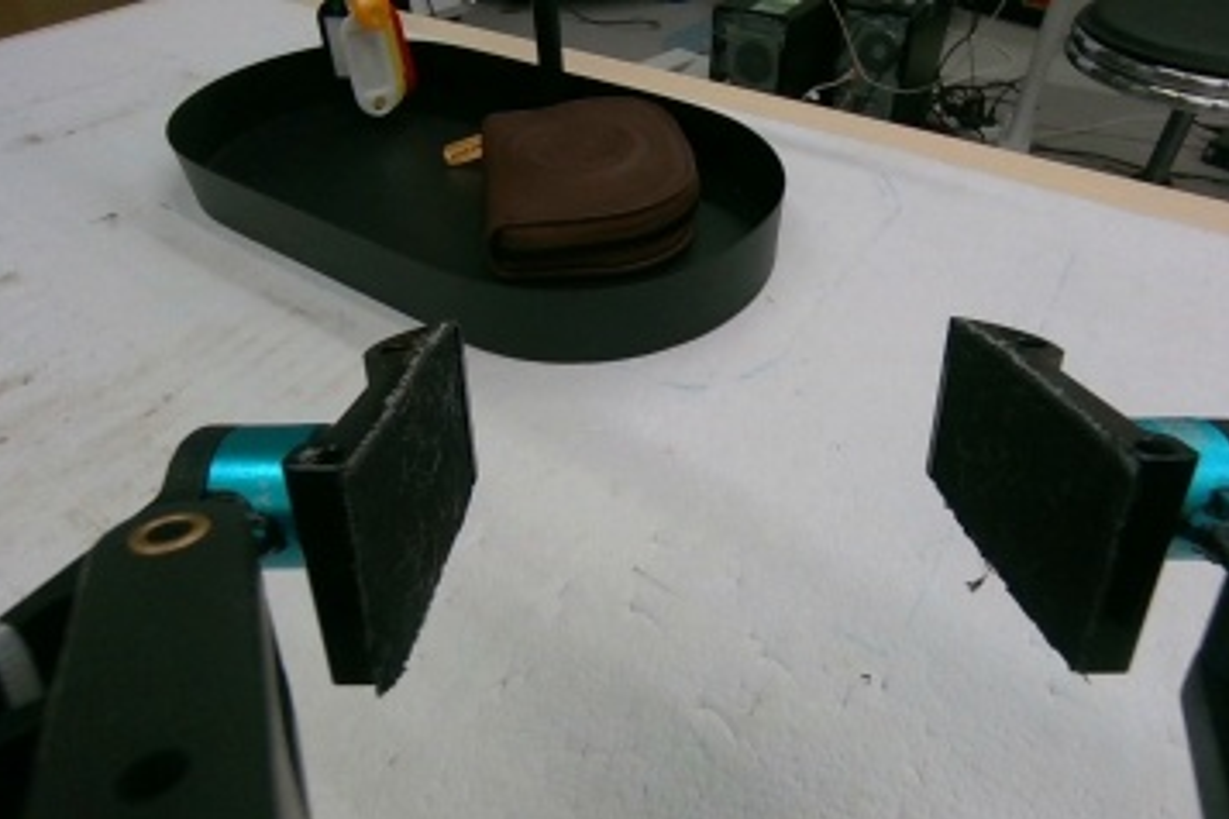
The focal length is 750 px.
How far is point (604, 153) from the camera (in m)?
0.297
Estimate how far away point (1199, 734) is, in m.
0.071
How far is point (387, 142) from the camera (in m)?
0.380
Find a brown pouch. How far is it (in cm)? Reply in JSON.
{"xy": [590, 160], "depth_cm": 29.5}
